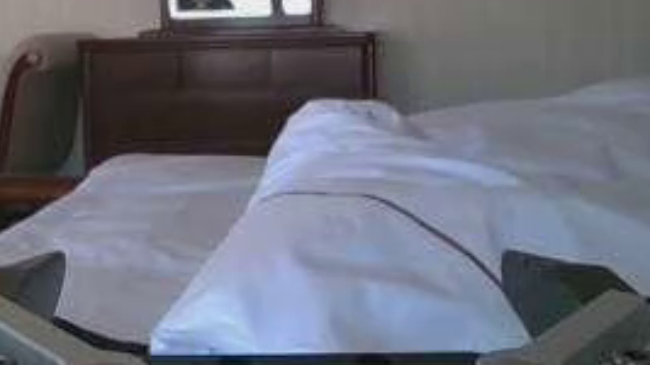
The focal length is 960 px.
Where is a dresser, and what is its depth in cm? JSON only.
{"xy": [161, 93], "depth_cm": 374.5}
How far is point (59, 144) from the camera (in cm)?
407.5
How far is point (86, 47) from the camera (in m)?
3.786
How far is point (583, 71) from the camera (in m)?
3.913
